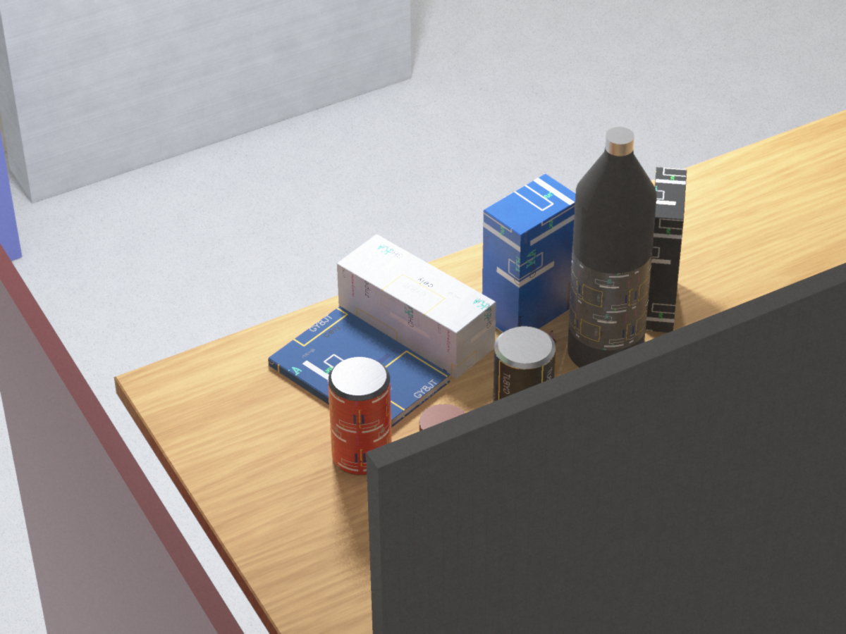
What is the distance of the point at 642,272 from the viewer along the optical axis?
239.1 cm

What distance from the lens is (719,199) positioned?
2.710 metres

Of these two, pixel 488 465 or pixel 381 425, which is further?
pixel 381 425

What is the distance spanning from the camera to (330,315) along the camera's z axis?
253.9 cm

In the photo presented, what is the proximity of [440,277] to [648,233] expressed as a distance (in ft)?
0.875

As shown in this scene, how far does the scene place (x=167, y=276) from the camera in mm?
3930

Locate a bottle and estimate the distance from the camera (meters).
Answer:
(611, 253), 2.354 meters

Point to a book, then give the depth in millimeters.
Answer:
(354, 341), 2506 millimeters

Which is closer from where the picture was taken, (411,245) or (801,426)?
(801,426)

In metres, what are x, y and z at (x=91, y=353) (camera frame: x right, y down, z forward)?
(-0.577, 0.064, 3.781)

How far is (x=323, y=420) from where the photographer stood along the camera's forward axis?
7.969 ft

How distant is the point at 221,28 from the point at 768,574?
2.221 meters

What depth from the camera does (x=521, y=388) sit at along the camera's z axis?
7.670ft

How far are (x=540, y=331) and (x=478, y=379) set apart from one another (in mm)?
148

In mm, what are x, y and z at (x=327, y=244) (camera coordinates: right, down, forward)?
(-175, -134, 3994)

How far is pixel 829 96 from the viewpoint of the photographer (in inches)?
169.87

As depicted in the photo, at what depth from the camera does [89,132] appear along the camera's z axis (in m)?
4.048

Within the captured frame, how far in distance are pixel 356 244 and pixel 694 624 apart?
6.521 ft

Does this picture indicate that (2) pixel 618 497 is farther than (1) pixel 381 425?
No
